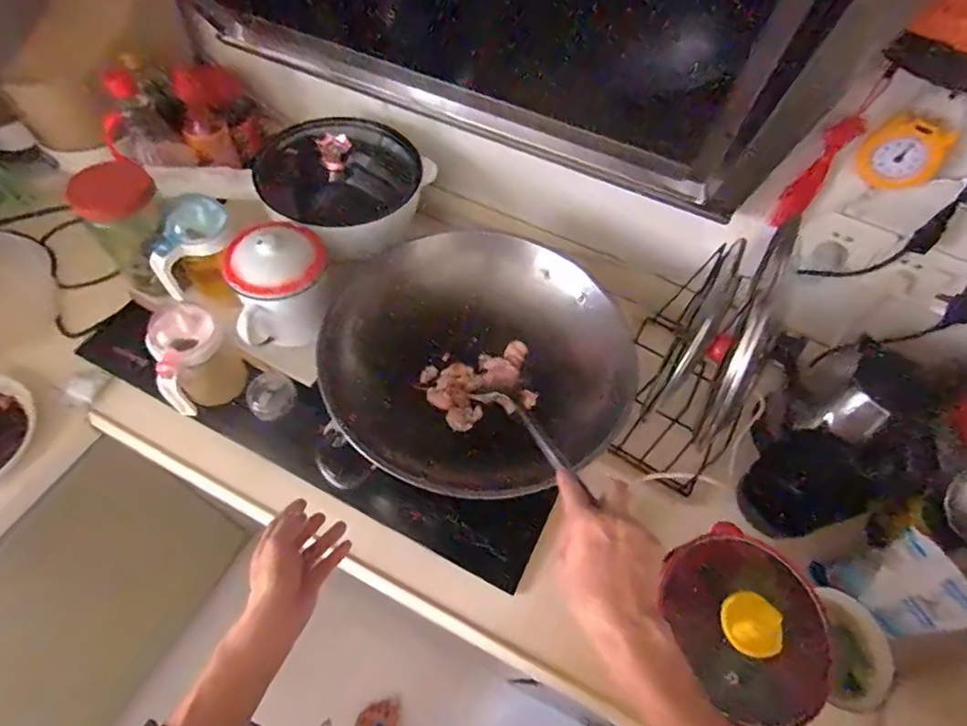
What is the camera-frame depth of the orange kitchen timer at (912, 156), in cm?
53.9
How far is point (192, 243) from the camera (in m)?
0.642
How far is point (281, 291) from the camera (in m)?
0.628
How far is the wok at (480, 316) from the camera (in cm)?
66.8
